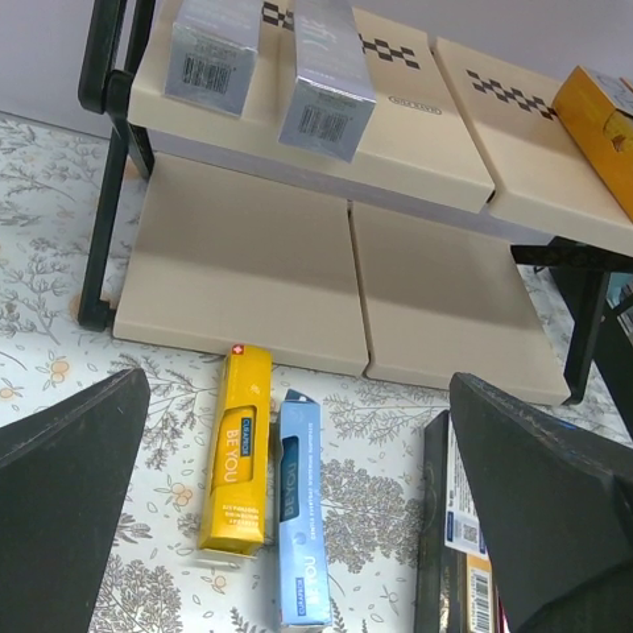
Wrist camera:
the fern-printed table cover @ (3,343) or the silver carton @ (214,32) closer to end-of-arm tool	the silver carton
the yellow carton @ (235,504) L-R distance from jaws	left 4.5 cm
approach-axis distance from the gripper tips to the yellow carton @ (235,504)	4.8 cm
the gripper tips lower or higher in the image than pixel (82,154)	lower
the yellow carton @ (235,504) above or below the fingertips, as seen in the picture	below
